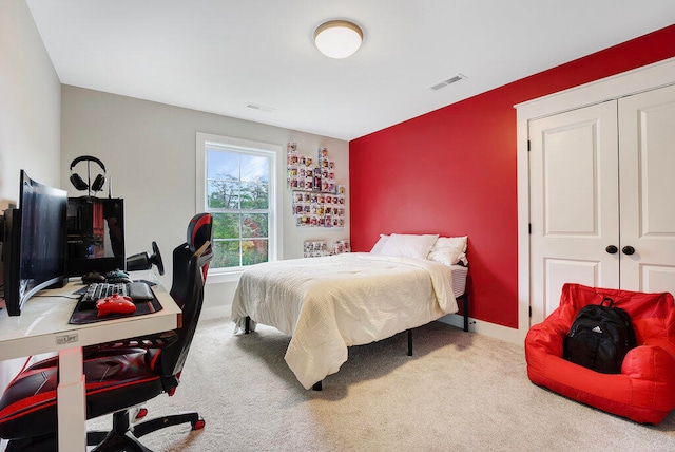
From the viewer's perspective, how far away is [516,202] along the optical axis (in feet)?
9.77

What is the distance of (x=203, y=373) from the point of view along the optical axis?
2.35 m

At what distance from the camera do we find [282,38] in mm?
2258

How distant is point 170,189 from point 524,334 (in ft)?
12.7

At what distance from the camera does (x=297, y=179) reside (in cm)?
434

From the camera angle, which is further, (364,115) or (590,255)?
(364,115)

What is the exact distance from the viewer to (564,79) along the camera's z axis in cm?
266

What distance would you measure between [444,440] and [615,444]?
0.86m

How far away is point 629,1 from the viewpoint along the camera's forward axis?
6.24 ft

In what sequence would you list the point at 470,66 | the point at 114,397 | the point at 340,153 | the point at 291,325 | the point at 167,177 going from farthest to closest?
the point at 340,153 → the point at 167,177 → the point at 470,66 → the point at 291,325 → the point at 114,397

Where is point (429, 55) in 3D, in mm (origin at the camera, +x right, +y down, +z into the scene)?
(736, -1358, 2488)

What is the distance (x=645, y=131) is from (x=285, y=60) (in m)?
2.75

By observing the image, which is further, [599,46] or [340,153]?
[340,153]

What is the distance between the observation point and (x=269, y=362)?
99.3 inches

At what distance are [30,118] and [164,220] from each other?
5.16 ft

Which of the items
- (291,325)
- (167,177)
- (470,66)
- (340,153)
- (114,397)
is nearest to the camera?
(114,397)

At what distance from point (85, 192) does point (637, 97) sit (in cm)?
476

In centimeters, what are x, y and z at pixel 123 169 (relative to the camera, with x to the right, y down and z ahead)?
(-218, -58, 319)

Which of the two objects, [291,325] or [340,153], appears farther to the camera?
[340,153]

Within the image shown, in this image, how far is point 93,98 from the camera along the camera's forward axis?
3.05 m

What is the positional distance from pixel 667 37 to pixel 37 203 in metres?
3.85

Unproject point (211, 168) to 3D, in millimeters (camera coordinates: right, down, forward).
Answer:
(-1544, -704, 3822)

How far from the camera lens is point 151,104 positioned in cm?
335
